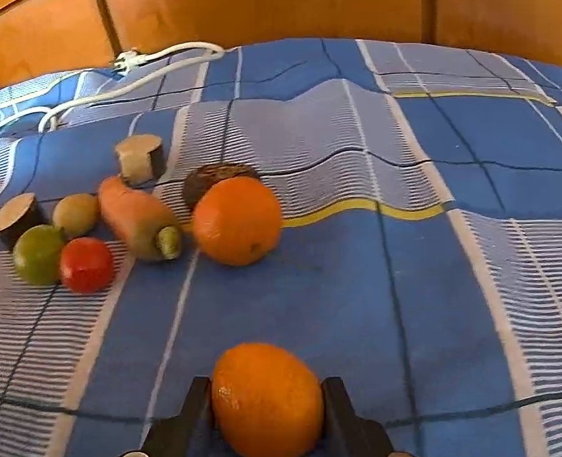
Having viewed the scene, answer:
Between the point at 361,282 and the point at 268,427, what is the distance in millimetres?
84

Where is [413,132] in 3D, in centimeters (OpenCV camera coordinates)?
(9.3, -7.0, 25.9)

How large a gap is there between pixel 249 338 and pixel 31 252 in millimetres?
125

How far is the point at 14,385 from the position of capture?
0.14 metres

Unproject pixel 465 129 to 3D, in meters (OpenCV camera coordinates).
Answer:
(0.135, -0.076, 0.257)

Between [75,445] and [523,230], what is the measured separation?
231 mm

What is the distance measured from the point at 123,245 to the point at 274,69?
0.24 meters

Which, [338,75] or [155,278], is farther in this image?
[338,75]

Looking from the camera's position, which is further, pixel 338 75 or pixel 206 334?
pixel 338 75

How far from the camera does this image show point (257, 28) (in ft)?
1.41

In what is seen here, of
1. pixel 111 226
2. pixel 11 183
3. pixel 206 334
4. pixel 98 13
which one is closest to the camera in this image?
pixel 206 334

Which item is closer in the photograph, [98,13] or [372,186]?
[372,186]

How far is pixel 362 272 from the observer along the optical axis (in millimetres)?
166

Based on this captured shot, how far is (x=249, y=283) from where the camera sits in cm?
17.0

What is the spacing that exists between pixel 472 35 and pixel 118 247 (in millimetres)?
481

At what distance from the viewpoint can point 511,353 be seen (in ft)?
0.40

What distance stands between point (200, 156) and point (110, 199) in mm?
80

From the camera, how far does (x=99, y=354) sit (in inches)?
5.79

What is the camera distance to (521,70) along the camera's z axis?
0.35 metres

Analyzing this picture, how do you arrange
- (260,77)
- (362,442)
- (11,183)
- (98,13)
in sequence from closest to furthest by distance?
(362,442), (11,183), (260,77), (98,13)

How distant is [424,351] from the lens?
0.13 meters

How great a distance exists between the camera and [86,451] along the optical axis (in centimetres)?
11.2

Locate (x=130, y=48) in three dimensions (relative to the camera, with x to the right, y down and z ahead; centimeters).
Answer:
(-19.0, -24.1, 44.0)
